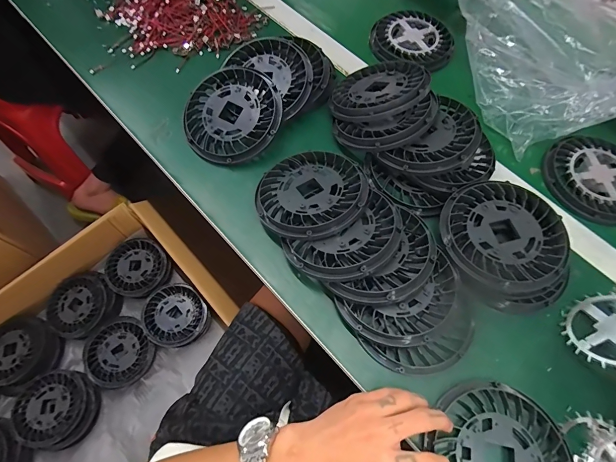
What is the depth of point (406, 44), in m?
0.551
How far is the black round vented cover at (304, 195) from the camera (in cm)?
41.0
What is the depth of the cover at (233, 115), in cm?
46.1
